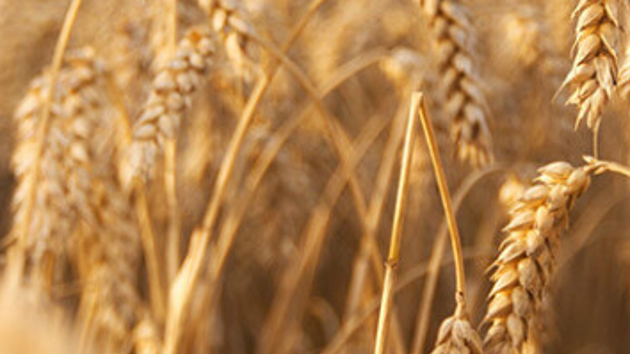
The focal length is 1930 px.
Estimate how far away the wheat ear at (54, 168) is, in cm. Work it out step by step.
Endpoints: (71, 51), (47, 291)
Actual size ≈ 8.2 cm
Size in pixels = √((71 − 47)² + (291 − 51)²) = 241 px
Distance from the camera = focal length × actual size ÷ size in pixels = 1930 × 8.2 ÷ 241 = 65.7 cm
